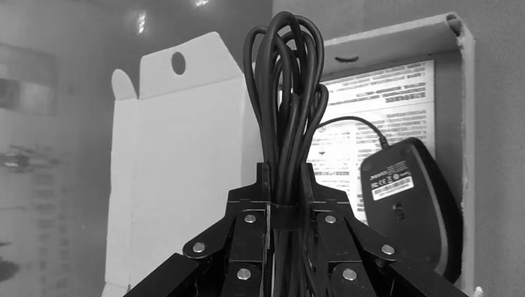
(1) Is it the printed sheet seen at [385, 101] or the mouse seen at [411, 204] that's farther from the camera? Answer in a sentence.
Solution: Between the printed sheet seen at [385, 101] and the mouse seen at [411, 204], the object deeper in the scene is the printed sheet.
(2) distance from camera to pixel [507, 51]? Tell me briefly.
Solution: Pixel [507, 51] appears at a camera distance of 21.5 centimetres.
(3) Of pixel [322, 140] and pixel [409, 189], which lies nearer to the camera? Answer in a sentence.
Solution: Checking pixel [322, 140] against pixel [409, 189], the one with less depth is pixel [409, 189].
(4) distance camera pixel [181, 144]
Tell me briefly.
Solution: Pixel [181, 144] appears at a camera distance of 38.0 centimetres.
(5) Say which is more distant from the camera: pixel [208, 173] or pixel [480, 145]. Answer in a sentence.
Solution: Between pixel [480, 145] and pixel [208, 173], the one that lies farther from the camera is pixel [208, 173].
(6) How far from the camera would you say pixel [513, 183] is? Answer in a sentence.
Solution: From where the picture was taken, pixel [513, 183] is about 20.8 centimetres away.
